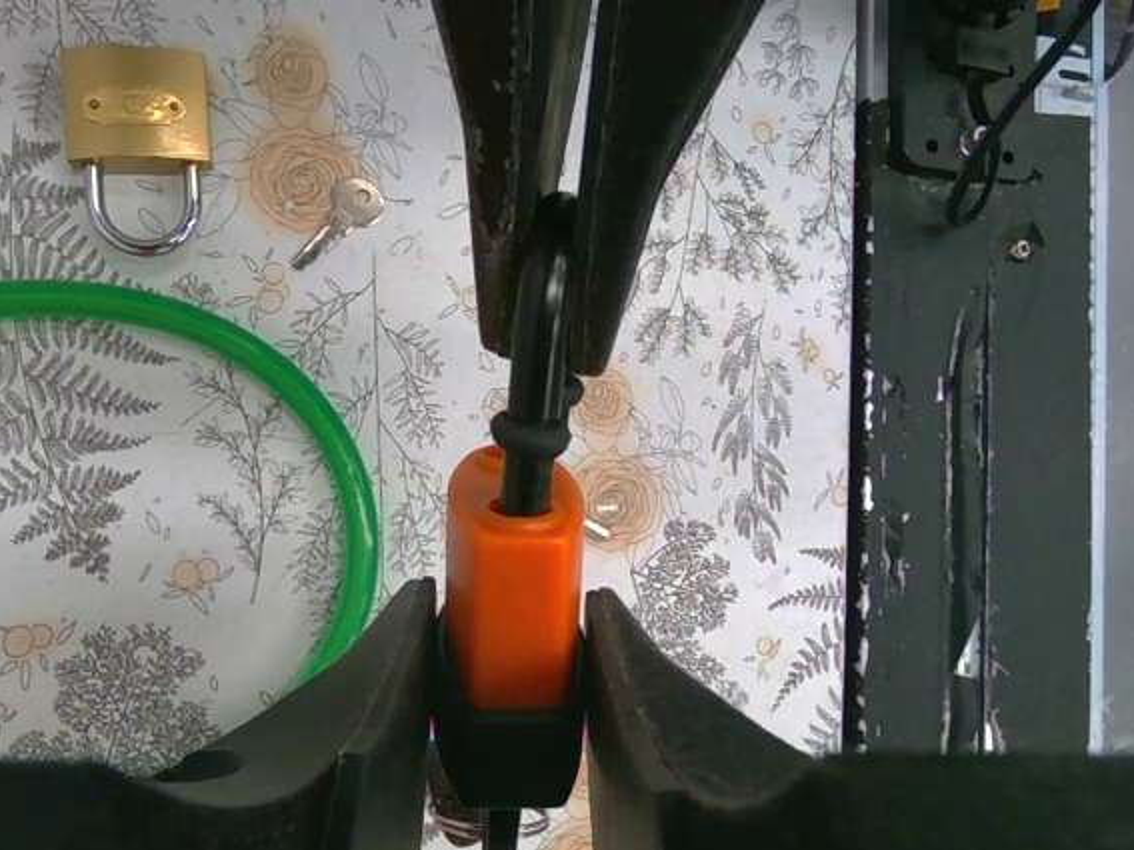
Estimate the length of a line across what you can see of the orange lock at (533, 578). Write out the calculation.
Physical span ≈ 1.8 cm
Edges: (446, 576), (581, 580)
Span in the image = √((581 - 446)² + (580 - 576)²) = 135 px
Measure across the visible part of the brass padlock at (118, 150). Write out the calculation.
Physical span ≈ 4.7 cm
Edges: (67, 153), (209, 145)
Span in the image = √((209 - 67)² + (153 - 145)²) = 142 px
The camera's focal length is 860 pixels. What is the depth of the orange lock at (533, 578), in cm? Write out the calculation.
Depth = focal length × physical span / span in the image = 860 × 1.8 / 135 = 11.5 cm
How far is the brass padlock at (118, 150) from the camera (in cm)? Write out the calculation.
Depth = focal length × physical span / span in the image = 860 × 4.7 / 142 = 28.5 cm
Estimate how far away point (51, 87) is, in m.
0.305
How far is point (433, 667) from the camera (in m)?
0.120
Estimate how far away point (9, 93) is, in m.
0.302
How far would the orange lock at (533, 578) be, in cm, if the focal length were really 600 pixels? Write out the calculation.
Depth = focal length × physical span / span in the image = 600 × 1.8 / 135 = 8.0 cm
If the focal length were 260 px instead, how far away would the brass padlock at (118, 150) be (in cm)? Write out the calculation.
Depth = focal length × physical span / span in the image = 260 × 4.7 / 142 = 8.6 cm
